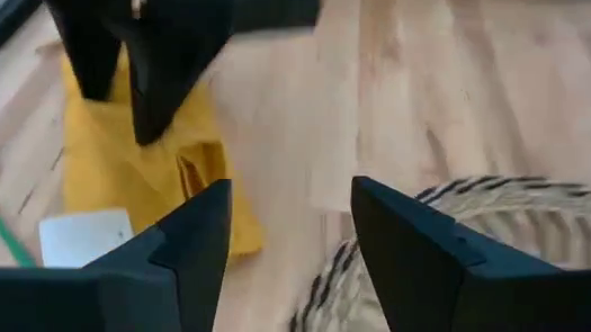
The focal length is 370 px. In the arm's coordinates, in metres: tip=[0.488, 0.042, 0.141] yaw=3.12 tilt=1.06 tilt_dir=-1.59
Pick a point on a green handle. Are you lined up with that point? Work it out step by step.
Green handle: at (16, 242)
Going straight down, the gripper lands at: (272, 320)
Gap right in the picture ≈ -0.172 m
Gap up in the picture ≈ 0.046 m
Picture right, in the arm's axes = (cos(yaw), sin(yaw)) = (cos(3.12), sin(3.12)) = (-1.000, 0.022)
Picture up, in the arm's axes = (-sin(yaw), cos(yaw)) = (-0.022, -1.000)
Move = gap right × picture right + gap up × picture up = -0.172 × (-1.000, 0.022) + 0.046 × (-0.022, -1.000) = (0.171, -0.050) m
New position = tip + move = (0.488, 0.042) + (0.171, -0.050) = (0.659, -0.008) m
Distance to move = √(0.171² + (-0.050)²) = 0.178 m
Lined up (within 0.02 m)? 0.178 ≥ 0.02, so no
